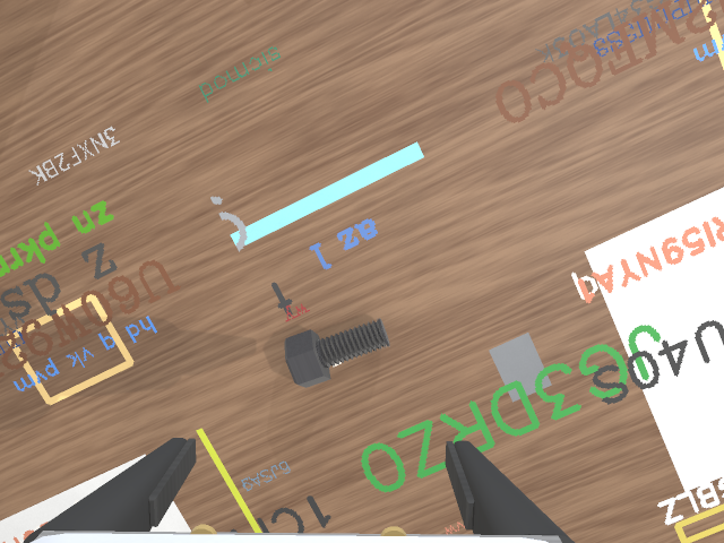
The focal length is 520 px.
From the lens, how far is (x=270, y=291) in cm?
27.7

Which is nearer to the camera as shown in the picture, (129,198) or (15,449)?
(129,198)

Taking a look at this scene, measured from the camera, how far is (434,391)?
286 millimetres

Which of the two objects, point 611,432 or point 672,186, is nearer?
point 672,186

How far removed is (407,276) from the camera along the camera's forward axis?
274 mm

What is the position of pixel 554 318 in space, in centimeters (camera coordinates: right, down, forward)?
(10.3, 2.5, 27.7)

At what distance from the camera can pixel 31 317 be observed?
0.282 m

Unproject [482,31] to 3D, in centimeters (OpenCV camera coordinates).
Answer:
(5.8, -11.7, 25.3)

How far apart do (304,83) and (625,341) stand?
0.705 feet

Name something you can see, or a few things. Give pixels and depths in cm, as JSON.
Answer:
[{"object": "bolt", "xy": [321, 354], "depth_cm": 26.4}]

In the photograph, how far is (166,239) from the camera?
273 millimetres

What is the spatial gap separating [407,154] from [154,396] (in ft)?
0.625

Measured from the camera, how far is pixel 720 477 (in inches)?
11.49

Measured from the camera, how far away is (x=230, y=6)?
0.252 meters

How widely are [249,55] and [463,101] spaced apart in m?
0.108

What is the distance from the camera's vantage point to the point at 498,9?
0.251 m

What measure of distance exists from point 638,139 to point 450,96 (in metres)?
0.097
